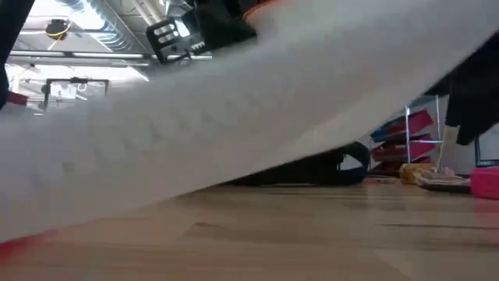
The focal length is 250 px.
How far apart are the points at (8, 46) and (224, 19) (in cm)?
38.1
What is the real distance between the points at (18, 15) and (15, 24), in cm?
1.5
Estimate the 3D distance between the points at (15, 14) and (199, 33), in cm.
33.0
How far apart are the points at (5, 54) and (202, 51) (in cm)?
34.0
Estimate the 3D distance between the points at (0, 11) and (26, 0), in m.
0.043
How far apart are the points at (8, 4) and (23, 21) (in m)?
0.029
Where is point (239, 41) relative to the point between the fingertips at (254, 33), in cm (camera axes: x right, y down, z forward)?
-1.3, -0.1, 2.1
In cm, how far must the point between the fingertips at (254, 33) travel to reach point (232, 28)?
2.8
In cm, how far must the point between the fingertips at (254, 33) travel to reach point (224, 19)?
4.5
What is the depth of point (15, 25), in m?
0.391
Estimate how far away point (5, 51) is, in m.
0.391
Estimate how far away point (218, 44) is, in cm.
27.1
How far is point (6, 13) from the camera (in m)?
0.374
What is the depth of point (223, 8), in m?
0.249
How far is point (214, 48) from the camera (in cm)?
27.1
